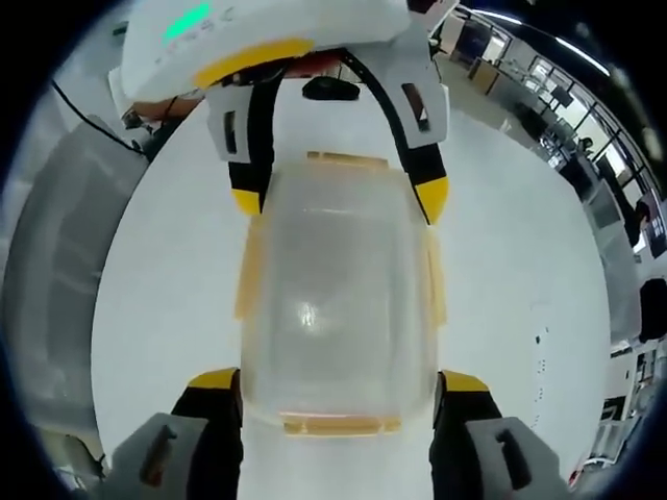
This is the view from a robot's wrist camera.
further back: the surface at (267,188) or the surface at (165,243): the surface at (165,243)
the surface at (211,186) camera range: 0.216 meters
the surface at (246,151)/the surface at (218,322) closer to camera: the surface at (246,151)
